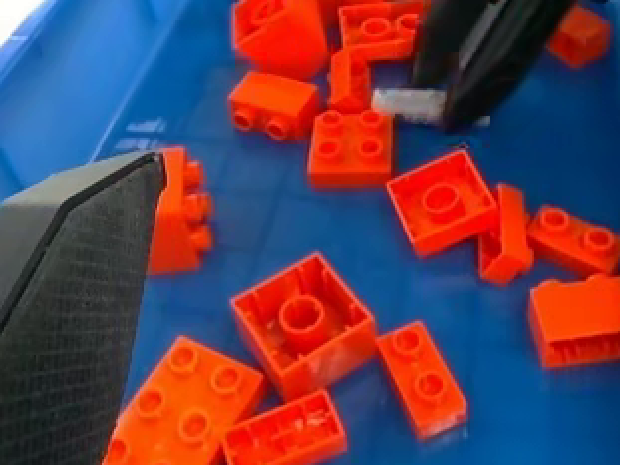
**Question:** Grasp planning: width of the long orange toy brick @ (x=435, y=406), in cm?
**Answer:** approx. 1.5 cm

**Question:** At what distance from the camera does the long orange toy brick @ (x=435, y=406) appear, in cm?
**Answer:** approx. 20.8 cm

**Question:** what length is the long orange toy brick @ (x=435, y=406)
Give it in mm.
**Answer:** approx. 30 mm

